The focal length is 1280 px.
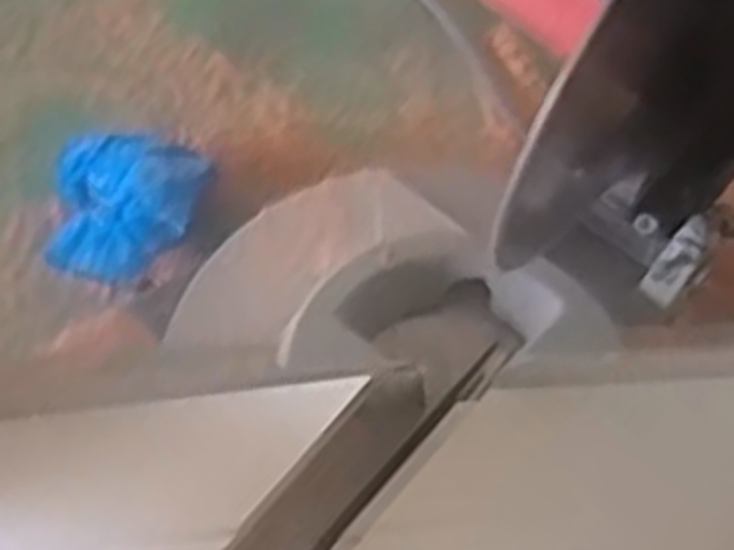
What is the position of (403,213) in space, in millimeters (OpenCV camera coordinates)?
(17, -29, 616)

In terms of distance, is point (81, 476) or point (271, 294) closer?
point (81, 476)

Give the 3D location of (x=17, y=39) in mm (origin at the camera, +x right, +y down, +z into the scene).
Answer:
(-202, -136, 739)

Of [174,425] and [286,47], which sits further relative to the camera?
[286,47]

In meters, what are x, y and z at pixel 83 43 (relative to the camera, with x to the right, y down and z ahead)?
(-0.164, -0.134, 0.740)

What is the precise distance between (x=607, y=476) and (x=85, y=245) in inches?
11.01

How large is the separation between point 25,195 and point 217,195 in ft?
0.343

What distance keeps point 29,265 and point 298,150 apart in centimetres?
16.3

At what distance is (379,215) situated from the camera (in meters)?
0.613

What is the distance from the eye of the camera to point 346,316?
0.563 meters

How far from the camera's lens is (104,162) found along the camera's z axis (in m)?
0.663

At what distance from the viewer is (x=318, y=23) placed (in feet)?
2.539

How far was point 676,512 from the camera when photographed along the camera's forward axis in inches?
21.09

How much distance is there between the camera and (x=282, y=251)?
1.958 feet

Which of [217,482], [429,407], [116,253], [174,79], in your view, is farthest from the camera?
[174,79]

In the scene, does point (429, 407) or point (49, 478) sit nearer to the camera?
point (49, 478)

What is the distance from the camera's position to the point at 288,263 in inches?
23.39

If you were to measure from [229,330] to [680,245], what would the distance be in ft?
0.659

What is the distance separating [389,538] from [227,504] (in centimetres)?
7.0

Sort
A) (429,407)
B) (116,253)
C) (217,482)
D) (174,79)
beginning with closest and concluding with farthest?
(217,482) → (429,407) → (116,253) → (174,79)

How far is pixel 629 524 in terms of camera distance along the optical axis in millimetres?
535

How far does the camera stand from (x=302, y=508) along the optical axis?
0.536 metres

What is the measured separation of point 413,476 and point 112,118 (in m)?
0.303
